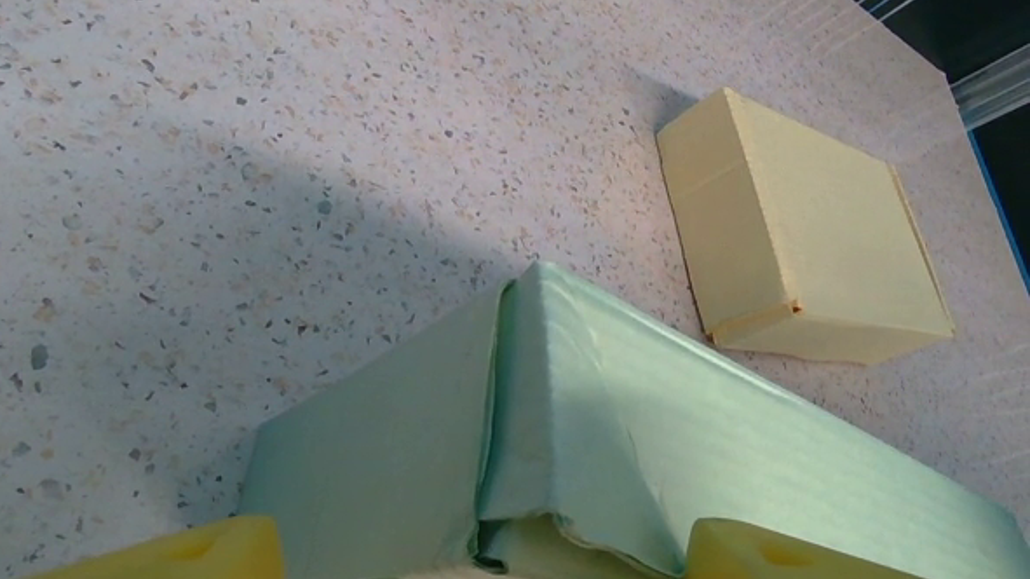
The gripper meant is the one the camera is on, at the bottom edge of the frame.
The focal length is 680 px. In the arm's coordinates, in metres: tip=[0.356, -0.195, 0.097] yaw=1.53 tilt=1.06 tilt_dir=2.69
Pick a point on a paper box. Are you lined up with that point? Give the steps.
Paper box: at (501, 485)
Spot straight below the gripper: (481, 555)
Gap right in the image ≈ -0.007 m (as if seen from straight overhead; perspective puts the point's pixel right of the landing spot)
Gap up in the image ≈ 0.007 m
Image right, in the arm's axes = (cos(yaw), sin(yaw)) = (cos(1.53), sin(1.53)) = (0.041, 0.999)
Image up, in the arm's axes = (-sin(yaw), cos(yaw)) = (-0.999, 0.041)
Move = gap right × image right + gap up × image up = -0.007 × (0.041, 0.999) + 0.007 × (-0.999, 0.041) = (-0.007, -0.007) m
Goal = tip + move = (0.356, -0.195) + (-0.007, -0.007) = (0.349, -0.202) m
Length of the move = √((-0.007)² + (-0.007)²) = 0.010 m
Lined up (within 0.02 m)? 0.010 < 0.02, so yes
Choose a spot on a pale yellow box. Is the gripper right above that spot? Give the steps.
Pale yellow box: at (811, 267)
Spot straight below the gripper: (481, 555)
Gap right in the image ≈ 0.193 m
Gap up in the image ≈ 0.127 m
Image right, in the arm's axes = (cos(yaw), sin(yaw)) = (cos(1.53), sin(1.53)) = (0.041, 0.999)
Image up, in the arm's axes = (-sin(yaw), cos(yaw)) = (-0.999, 0.041)
Move = gap right × image right + gap up × image up = 0.193 × (0.041, 0.999) + 0.127 × (-0.999, 0.041) = (-0.119, 0.198) m
Goal = tip + move = (0.356, -0.195) + (-0.119, 0.198) = (0.237, 0.003) m
Length of the move = √((-0.119)² + 0.198²) = 0.231 m
Lined up (within 0.02 m)? 0.231 ≥ 0.02, so no
